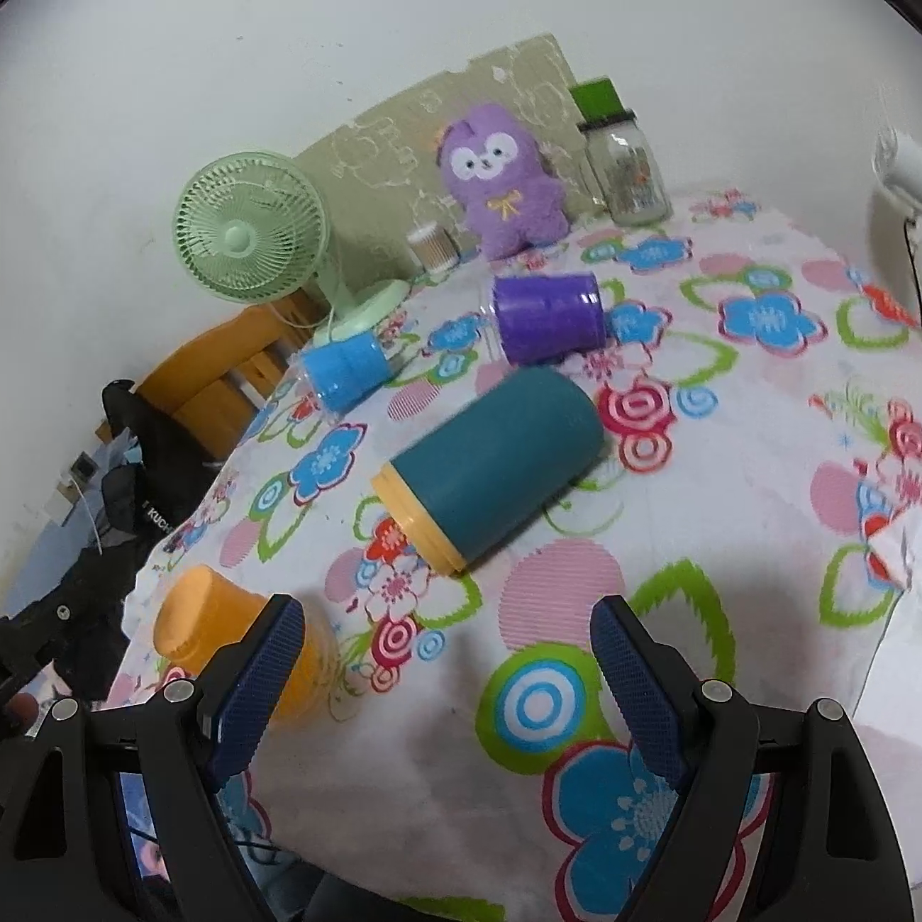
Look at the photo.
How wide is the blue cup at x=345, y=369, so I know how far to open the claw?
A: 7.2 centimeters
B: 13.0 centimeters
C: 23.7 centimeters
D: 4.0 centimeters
A
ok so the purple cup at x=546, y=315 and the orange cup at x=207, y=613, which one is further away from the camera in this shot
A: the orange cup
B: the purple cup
B
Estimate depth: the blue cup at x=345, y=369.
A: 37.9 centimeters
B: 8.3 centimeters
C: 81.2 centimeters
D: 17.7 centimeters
A
